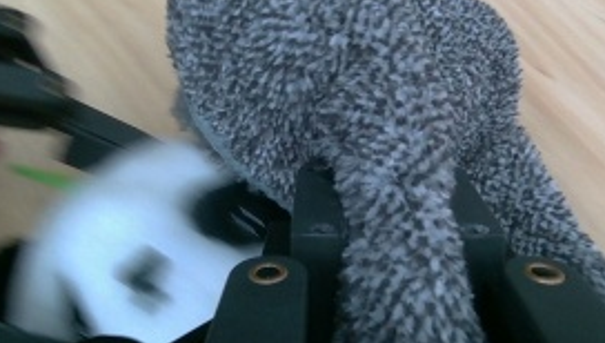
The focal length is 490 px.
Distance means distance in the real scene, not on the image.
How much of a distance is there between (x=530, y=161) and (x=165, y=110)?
6.68 inches

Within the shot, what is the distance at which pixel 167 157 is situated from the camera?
129 mm

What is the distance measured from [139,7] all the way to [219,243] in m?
0.191

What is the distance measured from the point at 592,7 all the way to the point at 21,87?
25.8cm

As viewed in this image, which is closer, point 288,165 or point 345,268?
point 345,268

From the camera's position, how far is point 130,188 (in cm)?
13.4

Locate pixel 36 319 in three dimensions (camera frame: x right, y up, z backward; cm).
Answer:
(-6.6, -3.7, -12.6)

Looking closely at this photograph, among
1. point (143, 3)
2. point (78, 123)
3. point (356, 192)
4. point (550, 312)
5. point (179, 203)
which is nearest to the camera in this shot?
point (550, 312)

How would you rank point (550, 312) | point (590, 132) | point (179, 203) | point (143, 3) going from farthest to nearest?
point (143, 3) → point (590, 132) → point (179, 203) → point (550, 312)

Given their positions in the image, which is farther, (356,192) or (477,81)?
(477,81)

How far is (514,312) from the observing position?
6.3 centimetres

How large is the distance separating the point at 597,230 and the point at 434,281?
0.170 metres

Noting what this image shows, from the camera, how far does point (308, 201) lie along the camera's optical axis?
0.279 ft

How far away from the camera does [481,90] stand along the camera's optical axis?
134 mm

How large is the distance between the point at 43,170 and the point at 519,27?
23.8cm

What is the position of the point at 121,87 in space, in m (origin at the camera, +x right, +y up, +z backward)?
(-0.087, 0.040, -0.239)

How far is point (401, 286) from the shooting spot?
70 millimetres

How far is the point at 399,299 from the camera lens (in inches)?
2.71

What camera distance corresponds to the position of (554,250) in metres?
0.097

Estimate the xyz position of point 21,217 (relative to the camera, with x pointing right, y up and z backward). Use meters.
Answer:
(-0.122, -0.020, -0.218)

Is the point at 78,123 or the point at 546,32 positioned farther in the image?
the point at 546,32

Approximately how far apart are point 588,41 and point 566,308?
0.221 metres

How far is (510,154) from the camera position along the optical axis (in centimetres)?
12.0
